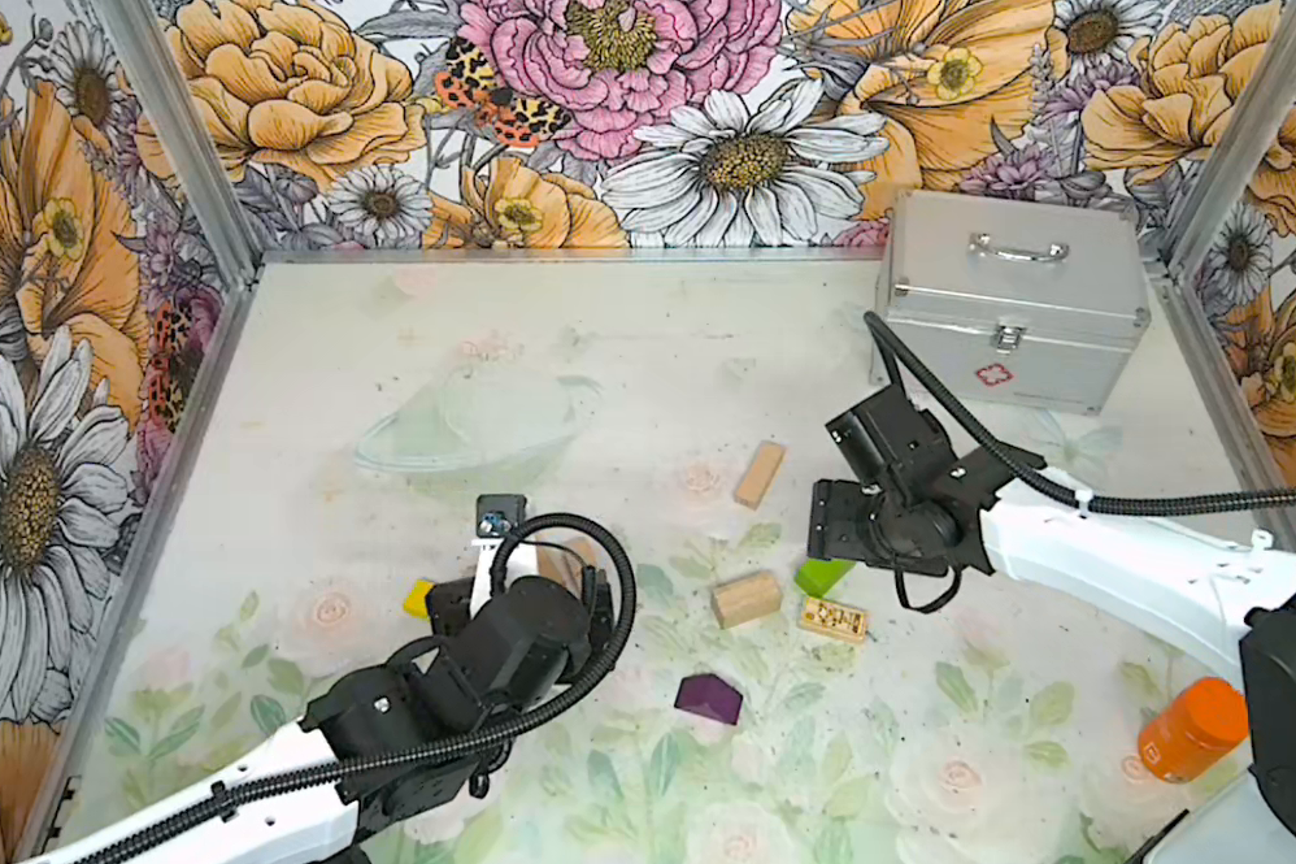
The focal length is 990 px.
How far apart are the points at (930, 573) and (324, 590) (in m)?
0.57
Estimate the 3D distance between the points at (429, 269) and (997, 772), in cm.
84.9
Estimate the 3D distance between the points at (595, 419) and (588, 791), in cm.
39.5
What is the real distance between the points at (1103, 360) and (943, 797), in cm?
46.5
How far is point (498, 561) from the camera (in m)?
0.68
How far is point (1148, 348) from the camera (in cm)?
100.8
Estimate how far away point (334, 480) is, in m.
1.03
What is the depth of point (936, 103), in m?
1.11
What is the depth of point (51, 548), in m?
0.90
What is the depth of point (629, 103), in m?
1.10
